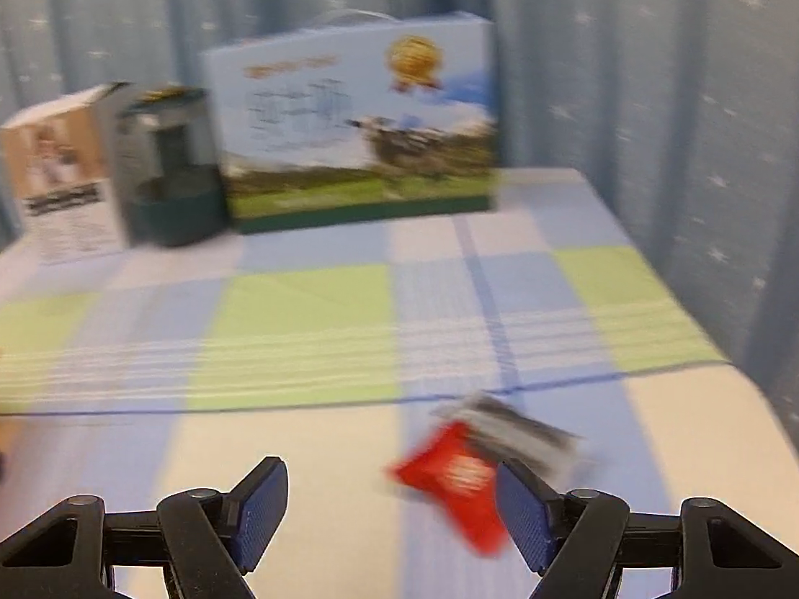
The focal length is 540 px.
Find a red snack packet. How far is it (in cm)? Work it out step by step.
Position in the image: (447, 470)
Endpoints: (426, 445), (505, 537)
Size in pixels = √((505 − 426)² + (537 − 445)²) = 121 px
Real size ≈ 6.3 cm
Depth = focal length × real size / size in pixels = 540 × 6.3 / 121 = 28.1 cm
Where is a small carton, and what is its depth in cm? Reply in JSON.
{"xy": [362, 122], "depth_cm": 49.8}
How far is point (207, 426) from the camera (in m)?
0.341
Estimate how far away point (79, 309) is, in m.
0.475
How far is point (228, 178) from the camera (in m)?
0.527
